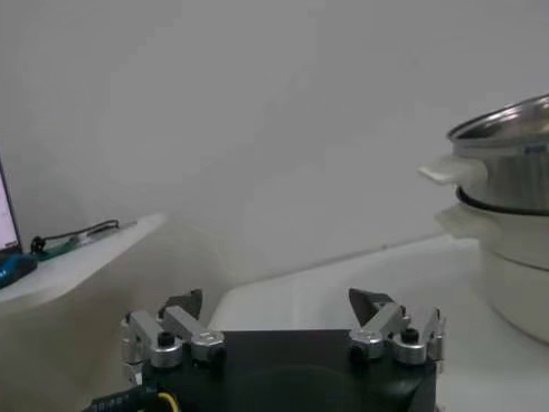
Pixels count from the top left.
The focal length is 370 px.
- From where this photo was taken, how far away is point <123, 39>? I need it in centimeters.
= 72.0
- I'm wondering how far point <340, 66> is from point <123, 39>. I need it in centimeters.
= 42.9
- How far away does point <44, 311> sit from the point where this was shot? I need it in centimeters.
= 88.9
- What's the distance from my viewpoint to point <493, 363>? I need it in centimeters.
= 37.3
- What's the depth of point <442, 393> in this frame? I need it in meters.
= 0.359
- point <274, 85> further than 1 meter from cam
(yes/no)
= no
